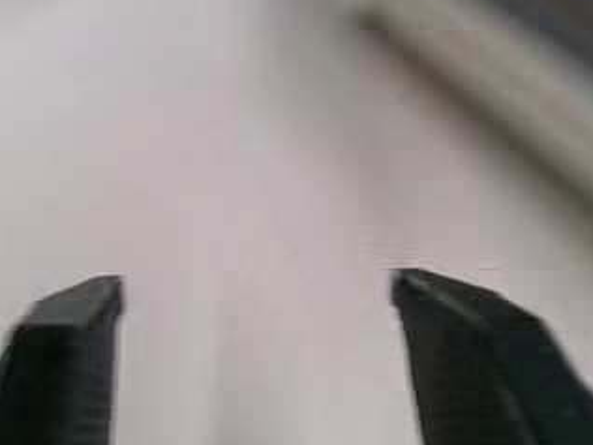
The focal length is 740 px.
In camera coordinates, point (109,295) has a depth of 8.8 cm.
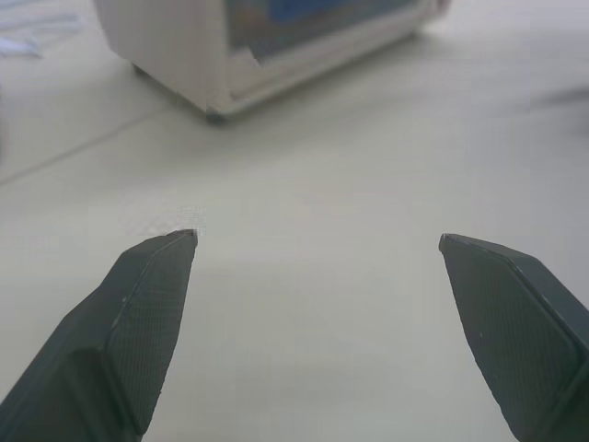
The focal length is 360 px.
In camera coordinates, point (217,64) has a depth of 24.5 cm.
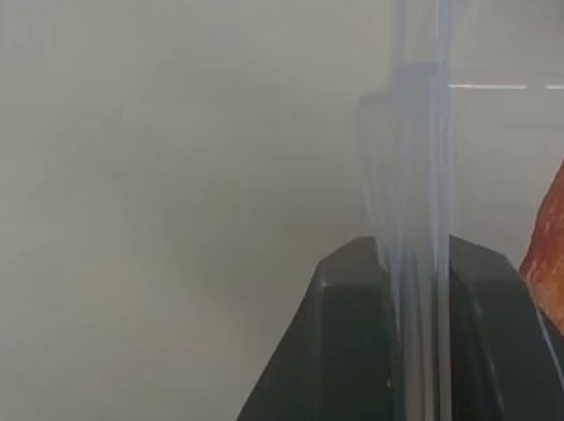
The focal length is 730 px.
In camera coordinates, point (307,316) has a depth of 7.6 cm.
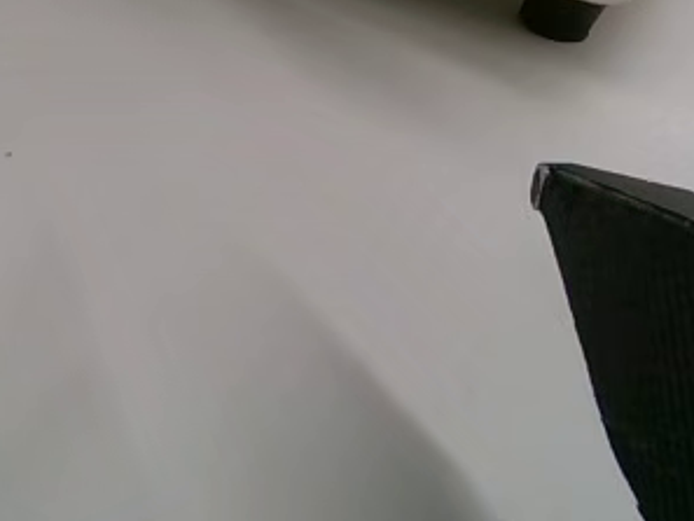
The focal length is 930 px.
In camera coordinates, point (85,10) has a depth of 21.0 cm.
